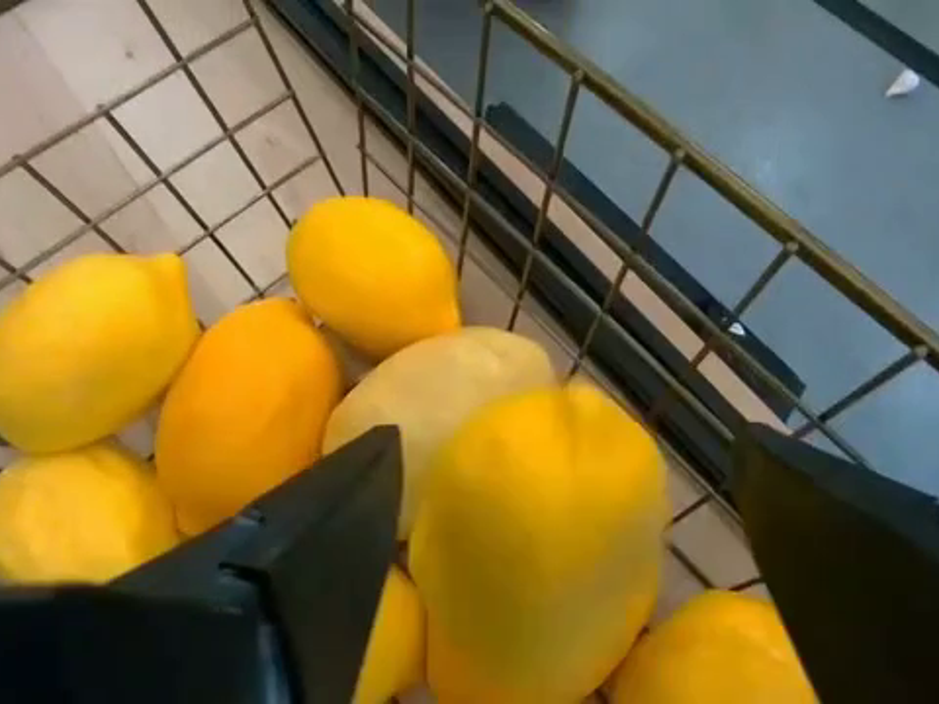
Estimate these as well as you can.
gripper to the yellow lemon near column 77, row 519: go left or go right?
left
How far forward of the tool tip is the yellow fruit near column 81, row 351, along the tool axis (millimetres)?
71 mm
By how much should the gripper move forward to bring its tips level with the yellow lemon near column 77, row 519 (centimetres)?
5.6 cm
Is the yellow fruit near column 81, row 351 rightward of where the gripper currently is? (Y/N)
N
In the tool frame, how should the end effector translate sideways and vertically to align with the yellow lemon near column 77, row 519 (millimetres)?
left by 133 mm, down by 53 mm
